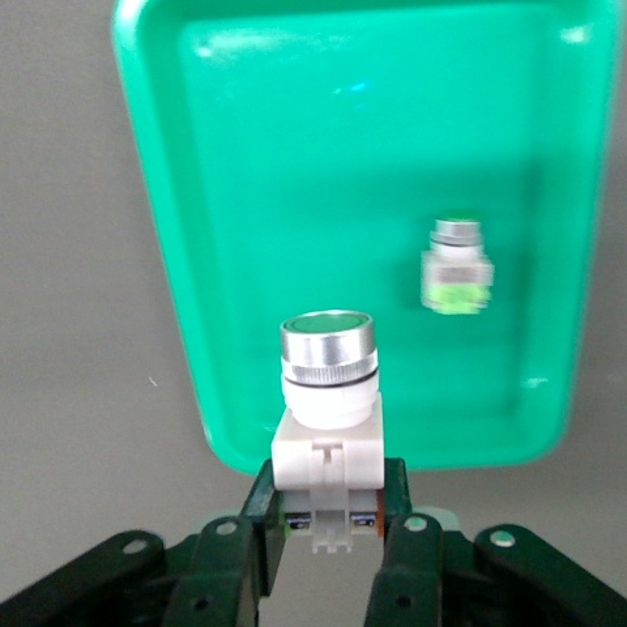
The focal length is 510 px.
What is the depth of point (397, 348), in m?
0.374
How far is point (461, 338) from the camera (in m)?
0.371
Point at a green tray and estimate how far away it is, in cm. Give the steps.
Position in the image: (308, 131)
Endpoints: (160, 236), (593, 236)
Span in the image = 593 − 160 = 433 px
Actual span ≈ 26.4 cm
Depth = focal length × actual span / span in the image = 510 × 26.4 / 433 = 31.1 cm
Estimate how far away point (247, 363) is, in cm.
37.7
